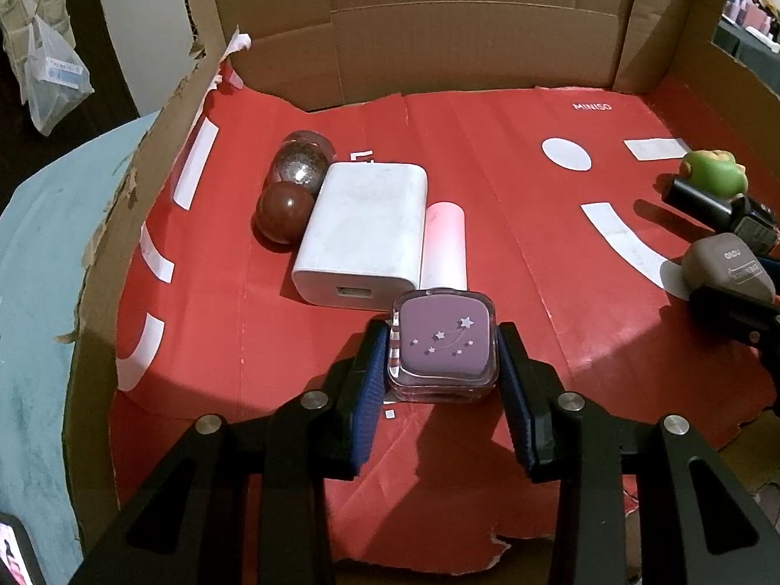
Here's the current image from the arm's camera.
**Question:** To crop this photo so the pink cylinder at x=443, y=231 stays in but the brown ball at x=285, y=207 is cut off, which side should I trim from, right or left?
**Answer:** Left.

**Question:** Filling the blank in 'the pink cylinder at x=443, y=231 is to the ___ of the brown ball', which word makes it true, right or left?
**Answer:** Right.

